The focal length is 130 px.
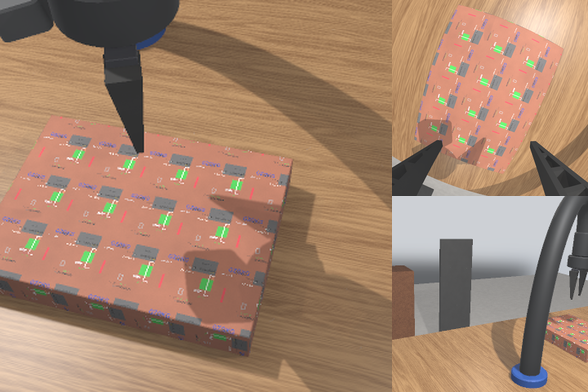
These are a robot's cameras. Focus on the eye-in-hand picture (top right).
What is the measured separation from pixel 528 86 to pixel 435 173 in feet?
0.967

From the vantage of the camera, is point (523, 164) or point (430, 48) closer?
point (430, 48)

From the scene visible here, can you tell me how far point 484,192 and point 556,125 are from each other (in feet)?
0.810

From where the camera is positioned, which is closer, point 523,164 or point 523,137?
point 523,137

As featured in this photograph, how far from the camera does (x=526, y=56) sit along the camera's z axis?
186 millimetres

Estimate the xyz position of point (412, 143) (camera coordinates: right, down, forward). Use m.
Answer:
(-0.182, 0.104, 0.267)

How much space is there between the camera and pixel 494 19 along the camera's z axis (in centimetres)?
17.7

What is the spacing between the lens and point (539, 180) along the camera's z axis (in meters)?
0.280

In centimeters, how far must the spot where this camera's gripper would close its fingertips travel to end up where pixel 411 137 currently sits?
24.9

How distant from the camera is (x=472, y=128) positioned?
210 millimetres

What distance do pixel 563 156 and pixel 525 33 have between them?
278 millimetres

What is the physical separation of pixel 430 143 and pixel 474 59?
0.540 feet

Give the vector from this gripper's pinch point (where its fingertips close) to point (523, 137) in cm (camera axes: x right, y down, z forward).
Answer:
(5.9, 3.0, 11.4)

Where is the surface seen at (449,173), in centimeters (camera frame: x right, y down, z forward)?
(-10.0, 18.2, 28.0)

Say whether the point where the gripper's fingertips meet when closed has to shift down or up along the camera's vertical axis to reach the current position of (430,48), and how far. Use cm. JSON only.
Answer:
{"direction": "up", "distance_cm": 12.8}

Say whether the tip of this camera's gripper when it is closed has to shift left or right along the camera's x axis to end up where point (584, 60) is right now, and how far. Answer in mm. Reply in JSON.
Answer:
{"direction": "right", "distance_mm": 198}

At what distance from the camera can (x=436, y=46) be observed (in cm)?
22.5

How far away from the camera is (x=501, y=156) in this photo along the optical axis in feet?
0.722

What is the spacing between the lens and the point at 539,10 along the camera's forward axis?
206 mm

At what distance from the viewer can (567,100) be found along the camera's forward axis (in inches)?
9.40

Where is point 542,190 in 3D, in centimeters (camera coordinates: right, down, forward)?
(14.2, 25.6, 28.9)

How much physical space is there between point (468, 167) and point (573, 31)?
0.368 metres

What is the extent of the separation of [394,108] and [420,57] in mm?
131

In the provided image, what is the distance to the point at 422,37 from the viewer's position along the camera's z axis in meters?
0.221
